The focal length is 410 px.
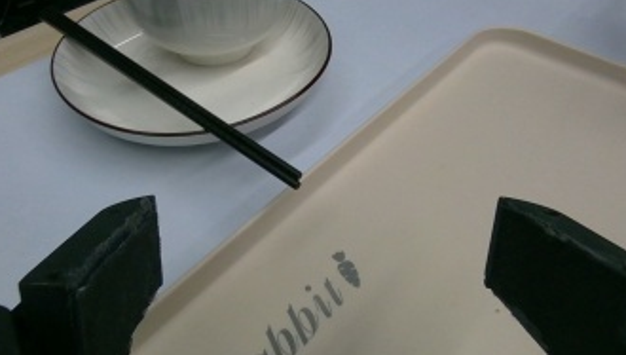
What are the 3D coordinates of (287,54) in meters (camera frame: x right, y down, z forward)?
(-0.019, -0.091, 0.307)

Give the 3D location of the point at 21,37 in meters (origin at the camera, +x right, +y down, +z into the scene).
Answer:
(-0.269, -0.130, 0.367)

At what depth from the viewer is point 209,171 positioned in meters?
0.244

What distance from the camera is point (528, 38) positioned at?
0.333m

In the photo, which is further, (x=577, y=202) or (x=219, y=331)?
(x=577, y=202)

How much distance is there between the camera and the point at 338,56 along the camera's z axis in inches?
12.96

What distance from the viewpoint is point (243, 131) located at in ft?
0.772

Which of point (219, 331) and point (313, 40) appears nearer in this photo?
point (219, 331)

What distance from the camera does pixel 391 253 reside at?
0.687 ft

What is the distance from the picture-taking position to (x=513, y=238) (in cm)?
8.9

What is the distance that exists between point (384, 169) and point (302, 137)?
0.186ft

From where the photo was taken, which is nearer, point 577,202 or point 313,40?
point 577,202

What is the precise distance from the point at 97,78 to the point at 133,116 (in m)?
0.047

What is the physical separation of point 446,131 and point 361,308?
5.36 inches

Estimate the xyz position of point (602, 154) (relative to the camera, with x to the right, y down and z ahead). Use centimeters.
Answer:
(17.8, -1.4, 26.4)

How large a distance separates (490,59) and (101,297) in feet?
1.089

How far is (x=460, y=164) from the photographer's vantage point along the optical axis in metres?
0.252

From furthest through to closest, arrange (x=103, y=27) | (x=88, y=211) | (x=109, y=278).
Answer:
(x=103, y=27) > (x=88, y=211) > (x=109, y=278)

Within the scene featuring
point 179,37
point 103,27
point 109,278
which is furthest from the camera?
point 103,27

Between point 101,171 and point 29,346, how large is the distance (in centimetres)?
19.8

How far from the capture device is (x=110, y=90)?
0.899 ft

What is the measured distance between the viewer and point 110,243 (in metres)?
0.072

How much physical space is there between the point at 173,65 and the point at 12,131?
0.376ft
